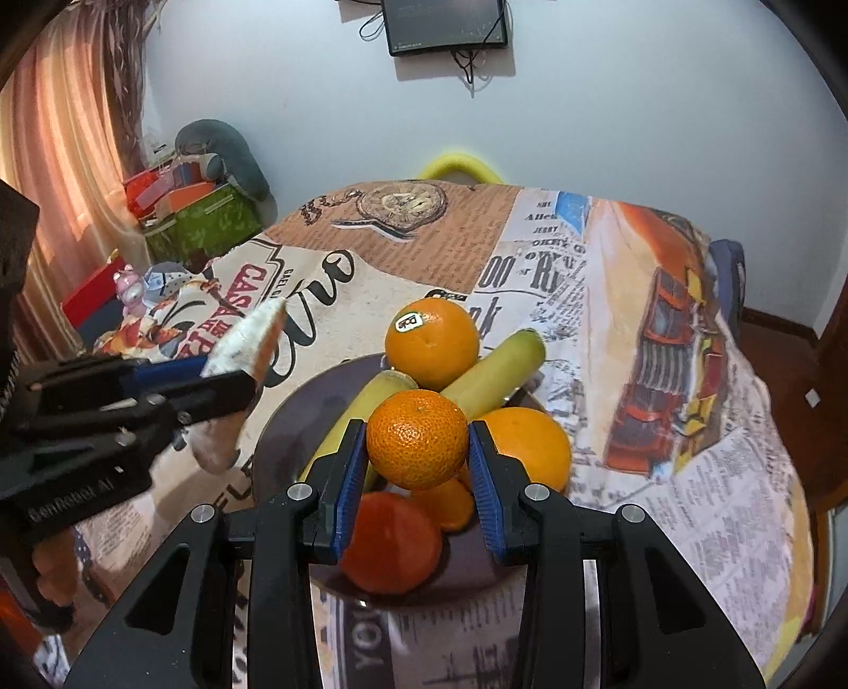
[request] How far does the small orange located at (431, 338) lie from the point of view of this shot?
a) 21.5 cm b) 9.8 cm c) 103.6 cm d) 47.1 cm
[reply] a
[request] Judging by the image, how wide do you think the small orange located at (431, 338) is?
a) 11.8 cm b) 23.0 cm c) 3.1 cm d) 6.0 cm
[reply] d
